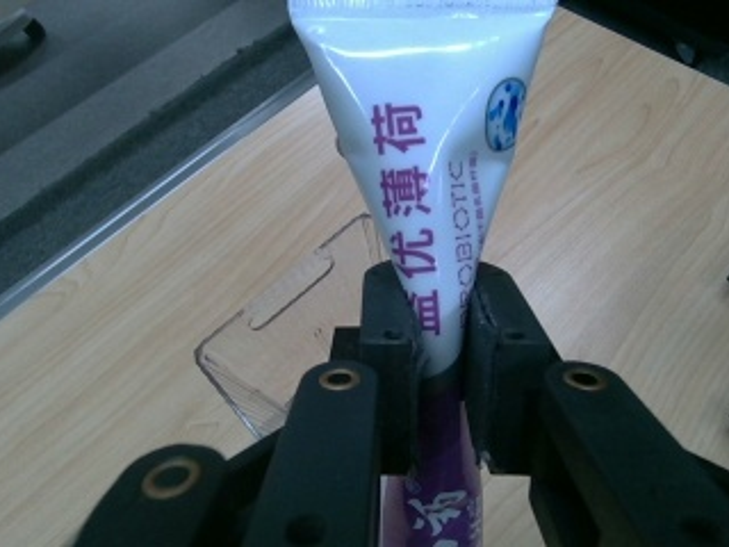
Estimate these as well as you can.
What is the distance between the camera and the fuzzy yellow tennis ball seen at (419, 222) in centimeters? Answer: not in frame
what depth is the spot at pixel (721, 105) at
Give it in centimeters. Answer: 40.0
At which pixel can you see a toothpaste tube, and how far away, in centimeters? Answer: (436, 172), 8.0 centimeters
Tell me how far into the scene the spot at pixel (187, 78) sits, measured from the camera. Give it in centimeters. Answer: 141.1
